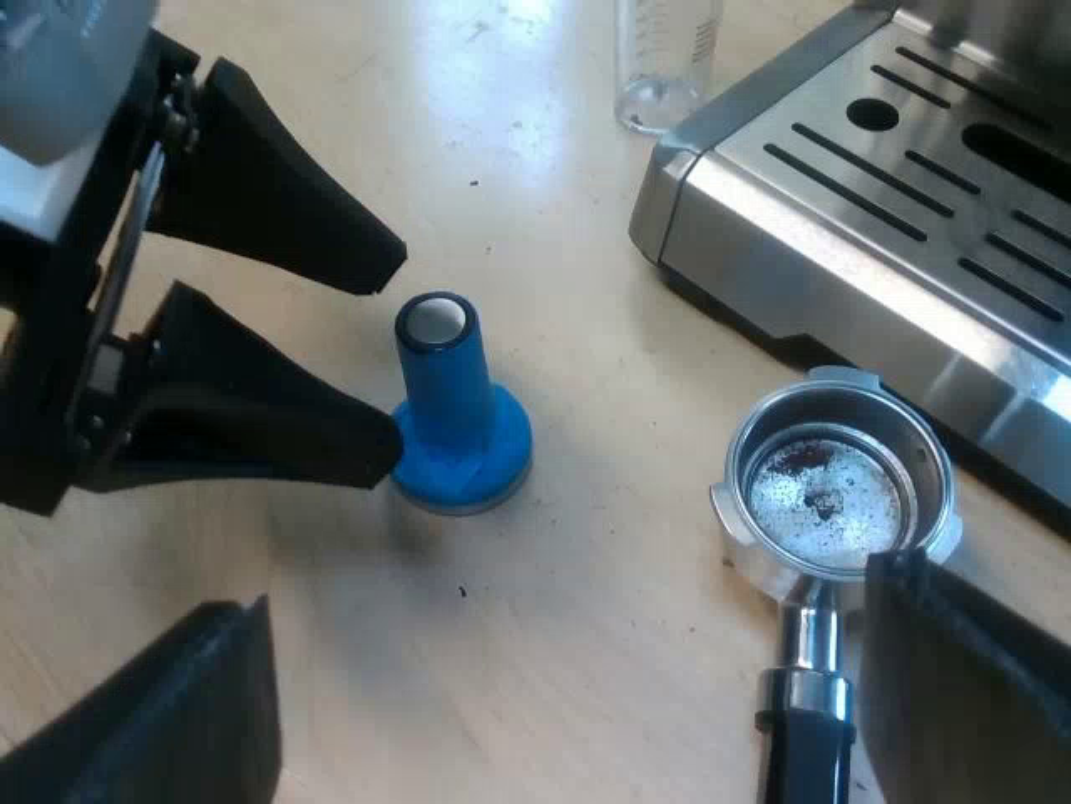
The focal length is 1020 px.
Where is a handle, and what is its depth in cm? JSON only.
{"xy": [809, 744], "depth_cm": 26.2}
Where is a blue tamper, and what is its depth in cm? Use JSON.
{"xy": [466, 431], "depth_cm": 32.6}
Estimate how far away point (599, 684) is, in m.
0.309
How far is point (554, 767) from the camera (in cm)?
29.5
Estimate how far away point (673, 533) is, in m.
0.338
